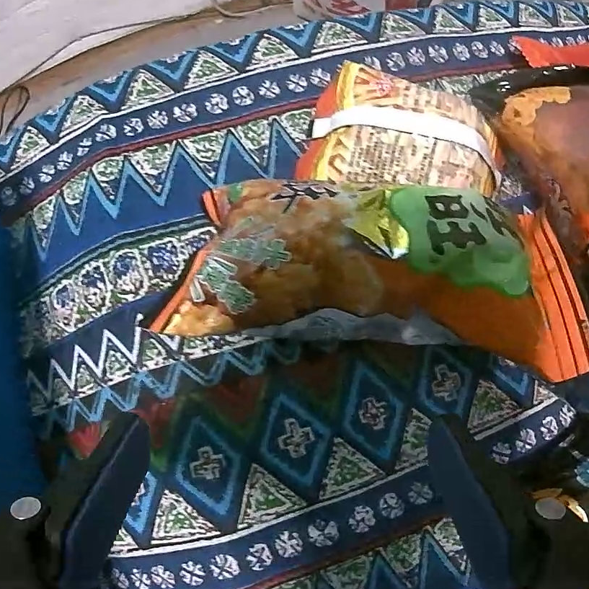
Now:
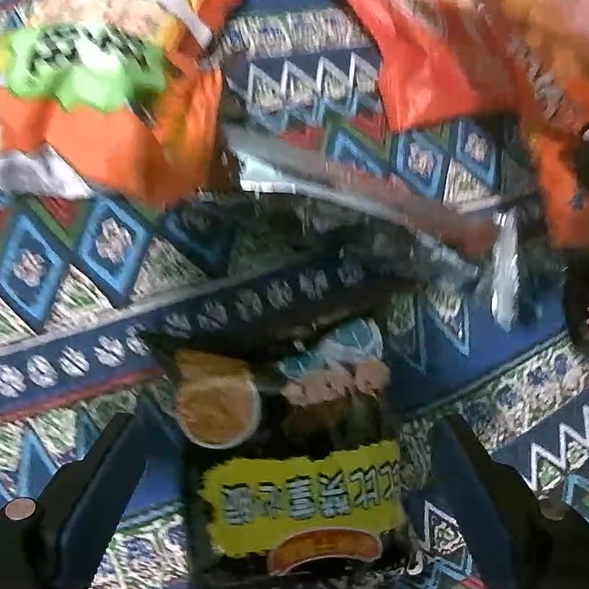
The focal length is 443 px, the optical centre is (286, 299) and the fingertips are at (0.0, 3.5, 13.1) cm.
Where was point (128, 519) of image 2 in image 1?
out of view
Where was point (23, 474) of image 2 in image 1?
out of view
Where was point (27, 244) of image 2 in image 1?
[368, 389]
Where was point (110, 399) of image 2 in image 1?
[451, 519]
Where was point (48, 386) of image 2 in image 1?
[396, 516]
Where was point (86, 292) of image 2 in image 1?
[426, 430]
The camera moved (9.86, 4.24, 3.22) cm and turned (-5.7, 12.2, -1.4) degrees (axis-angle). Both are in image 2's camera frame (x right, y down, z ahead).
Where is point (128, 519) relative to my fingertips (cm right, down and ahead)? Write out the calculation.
Match in image 1: out of view, so can't triangulate
Depth by eye ~ 14.4 cm
Right of the camera ~ -5.9 cm
Down from the camera ~ 8.3 cm
Offset = (right, down, depth) - fingertips = (-5.9, 8.3, 14.4) - (0.0, 3.5, 13.1) = (-5.9, 4.8, 1.3) cm
If I closed now, would that point be between the fingertips? no
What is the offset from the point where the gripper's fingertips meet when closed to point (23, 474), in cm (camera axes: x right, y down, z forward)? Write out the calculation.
Match in image 1: out of view, so can't triangulate
Depth by eye ~ 13.7 cm
Right of the camera ~ -10.0 cm
Down from the camera ~ 6.7 cm
Offset = (right, down, depth) - fingertips = (-10.0, 6.7, 13.7) - (0.0, 3.5, 13.1) = (-10.0, 3.2, 0.6) cm
If I closed now, would that point be between the fingertips? no
